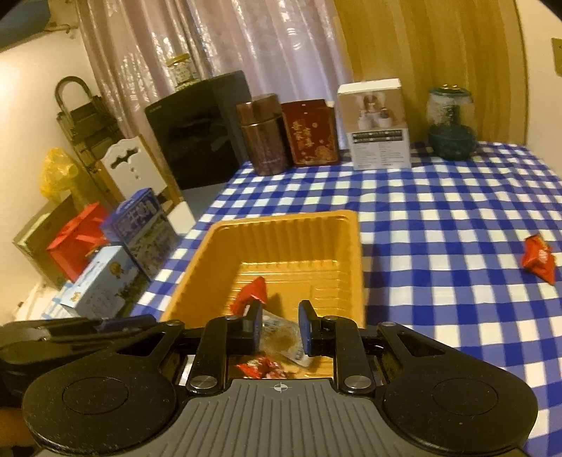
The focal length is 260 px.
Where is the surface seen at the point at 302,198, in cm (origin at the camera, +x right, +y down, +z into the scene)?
(4.5, -9.0, 52.0)

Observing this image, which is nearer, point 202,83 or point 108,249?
point 202,83

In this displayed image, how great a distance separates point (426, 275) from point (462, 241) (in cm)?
9.3

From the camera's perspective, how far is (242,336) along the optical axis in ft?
0.297

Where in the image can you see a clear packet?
[281,338]

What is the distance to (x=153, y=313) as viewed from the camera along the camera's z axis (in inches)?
14.36

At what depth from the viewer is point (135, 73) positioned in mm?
1401

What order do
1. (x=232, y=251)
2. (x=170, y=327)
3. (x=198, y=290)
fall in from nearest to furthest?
(x=170, y=327) → (x=198, y=290) → (x=232, y=251)

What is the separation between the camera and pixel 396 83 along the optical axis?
0.424m

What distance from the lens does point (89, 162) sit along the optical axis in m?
1.556

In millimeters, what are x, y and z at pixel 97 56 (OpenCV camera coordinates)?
(-1491, -1521, 1324)

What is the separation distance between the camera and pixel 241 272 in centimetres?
39.3

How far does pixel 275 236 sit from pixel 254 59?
138.2 cm

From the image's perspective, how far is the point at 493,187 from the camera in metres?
0.378

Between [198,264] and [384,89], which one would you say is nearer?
[198,264]

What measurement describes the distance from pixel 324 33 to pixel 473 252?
1.377 meters

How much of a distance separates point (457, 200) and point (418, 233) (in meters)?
0.125

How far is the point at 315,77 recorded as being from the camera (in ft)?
4.093
